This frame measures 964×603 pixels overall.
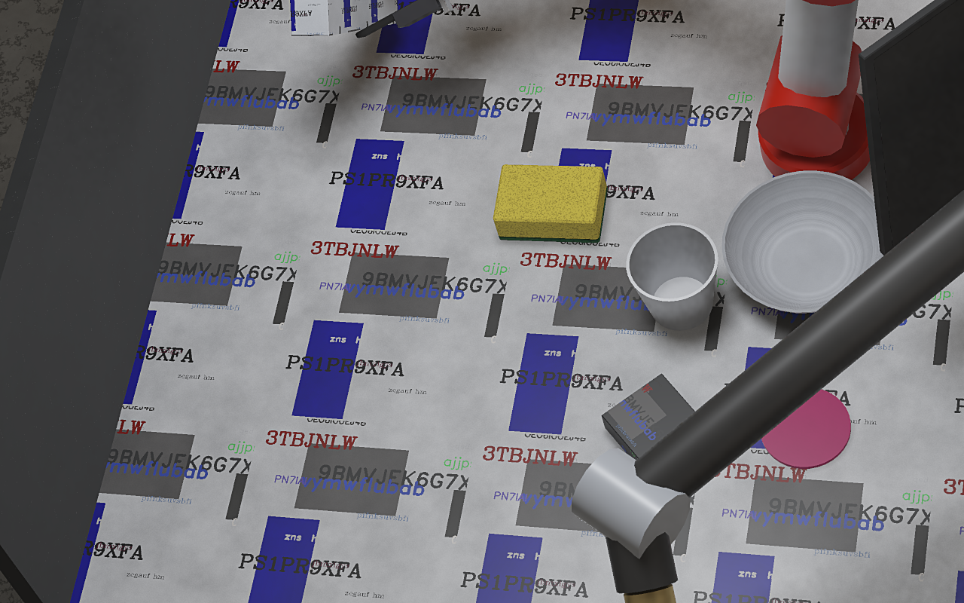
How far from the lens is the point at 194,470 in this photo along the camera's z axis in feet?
8.996

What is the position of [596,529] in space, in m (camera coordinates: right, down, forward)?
(0.097, 0.193, 2.356)

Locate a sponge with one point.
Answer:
[550, 203]

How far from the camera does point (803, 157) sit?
276.2 centimetres

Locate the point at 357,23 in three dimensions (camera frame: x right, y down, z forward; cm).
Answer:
(-12.6, -28.0, 281.0)

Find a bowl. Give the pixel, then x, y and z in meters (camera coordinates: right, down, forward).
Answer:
(800, 240), at (0.315, -0.061, 2.749)

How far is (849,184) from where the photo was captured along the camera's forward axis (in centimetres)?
272.9

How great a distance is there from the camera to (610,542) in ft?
7.707

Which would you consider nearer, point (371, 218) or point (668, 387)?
point (668, 387)

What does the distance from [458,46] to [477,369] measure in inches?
15.68

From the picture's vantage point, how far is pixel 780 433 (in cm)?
264.2

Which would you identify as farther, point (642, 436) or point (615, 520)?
point (642, 436)

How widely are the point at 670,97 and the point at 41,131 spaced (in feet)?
2.216

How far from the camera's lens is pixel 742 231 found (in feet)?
8.995

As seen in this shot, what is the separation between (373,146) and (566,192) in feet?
0.781

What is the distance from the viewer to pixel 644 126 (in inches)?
112.54

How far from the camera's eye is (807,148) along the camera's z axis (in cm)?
273.2

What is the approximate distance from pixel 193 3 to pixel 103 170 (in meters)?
0.295
